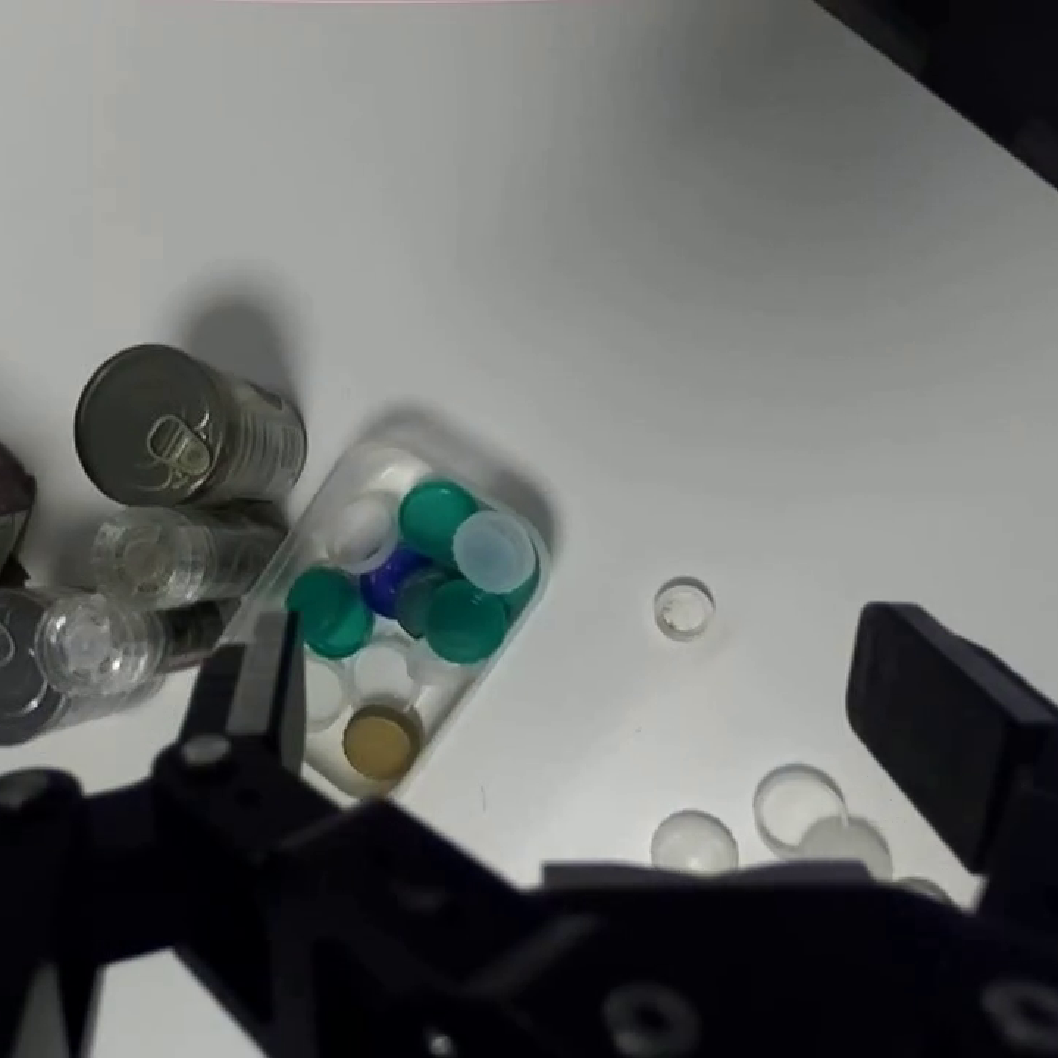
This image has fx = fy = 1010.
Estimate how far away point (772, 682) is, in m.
0.478
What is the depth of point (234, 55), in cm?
56.3
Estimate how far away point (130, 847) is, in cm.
11.0
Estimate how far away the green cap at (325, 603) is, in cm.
51.6
